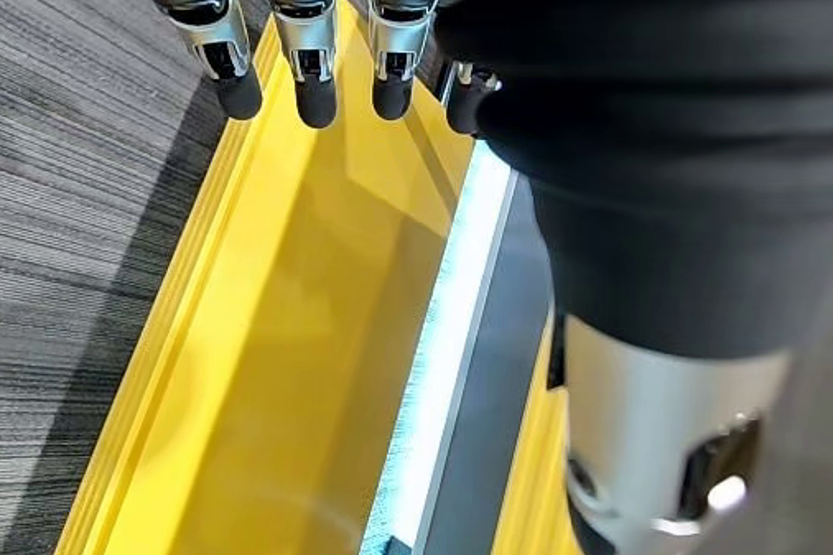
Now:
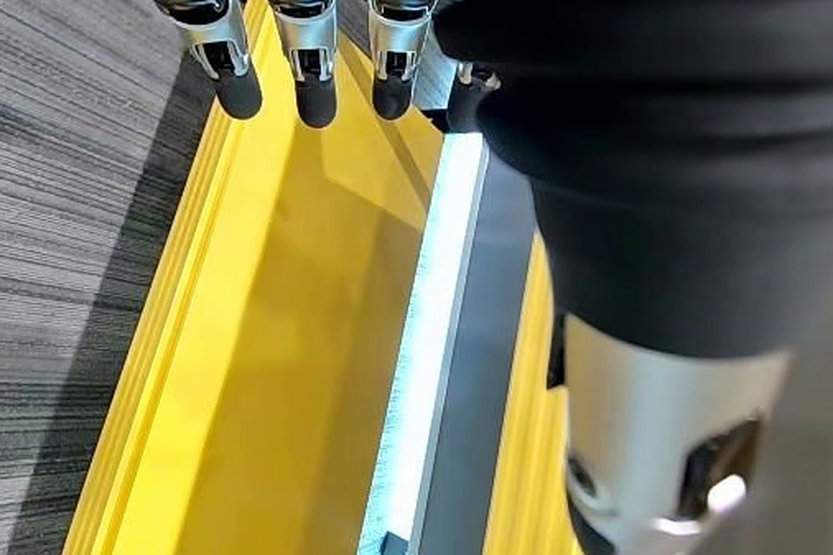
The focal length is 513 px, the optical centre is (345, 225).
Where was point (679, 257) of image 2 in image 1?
on the gripper
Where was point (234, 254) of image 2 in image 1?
[248, 252]
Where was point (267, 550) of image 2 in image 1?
[265, 550]
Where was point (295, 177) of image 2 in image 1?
[315, 176]
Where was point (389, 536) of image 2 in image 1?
[393, 541]
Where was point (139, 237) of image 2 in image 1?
[158, 228]
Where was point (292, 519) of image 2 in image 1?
[292, 521]
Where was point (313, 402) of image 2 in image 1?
[321, 405]
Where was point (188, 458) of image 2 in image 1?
[189, 454]
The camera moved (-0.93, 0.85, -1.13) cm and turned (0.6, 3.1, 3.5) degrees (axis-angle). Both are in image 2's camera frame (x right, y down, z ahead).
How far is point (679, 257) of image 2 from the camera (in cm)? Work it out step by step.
In image 1: it moves with the camera, so can't triangulate
Depth ≈ 6.1 cm
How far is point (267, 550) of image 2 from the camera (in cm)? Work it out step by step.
In image 1: (265, 550)
Lens distortion: small
Without the rotation = (265, 550) rotated by (-0.6, -3.1, -3.5) degrees = (256, 566)
Shift in y = 566 − 550 = 16 px
Pixels from centre = 566 − 225 = 341 px
Depth = (focal length × move down − pixels from centre × move ahead) / shift = (513 × 0.85 − 341 × (-1.13)) / 16 = (436.05 − (-385.33)) / 16 = 821.38 / 16 = 51.3 cm
